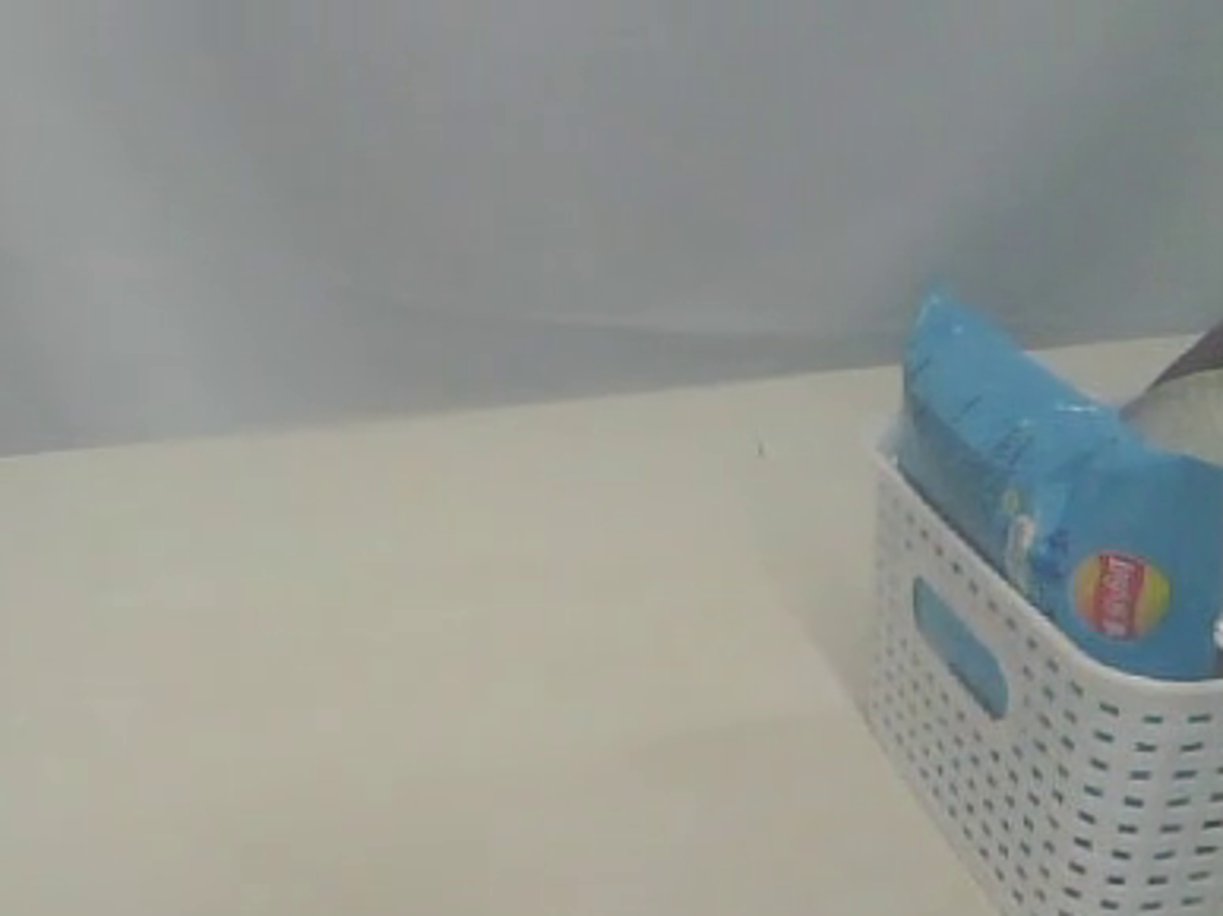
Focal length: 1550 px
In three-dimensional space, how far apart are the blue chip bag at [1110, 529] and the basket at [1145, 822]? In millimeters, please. 66
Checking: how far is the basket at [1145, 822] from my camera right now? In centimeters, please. 33.8
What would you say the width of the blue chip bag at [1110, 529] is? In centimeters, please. 4.3
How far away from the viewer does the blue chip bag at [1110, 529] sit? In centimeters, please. 32.1
